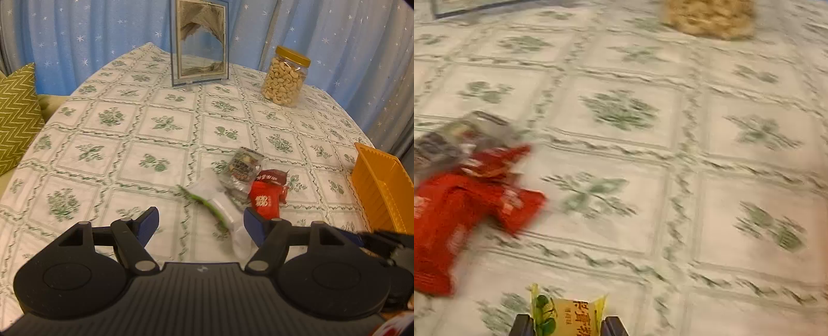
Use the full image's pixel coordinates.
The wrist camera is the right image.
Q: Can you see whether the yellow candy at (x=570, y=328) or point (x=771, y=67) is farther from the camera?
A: Point (x=771, y=67).
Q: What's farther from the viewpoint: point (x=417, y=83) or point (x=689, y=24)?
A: Point (x=689, y=24).
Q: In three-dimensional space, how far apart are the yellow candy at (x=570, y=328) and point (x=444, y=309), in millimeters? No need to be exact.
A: 74 mm.
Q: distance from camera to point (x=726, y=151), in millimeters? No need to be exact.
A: 279 mm.
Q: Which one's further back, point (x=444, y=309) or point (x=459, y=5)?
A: Point (x=459, y=5).
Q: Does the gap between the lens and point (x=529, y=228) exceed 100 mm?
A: Yes.
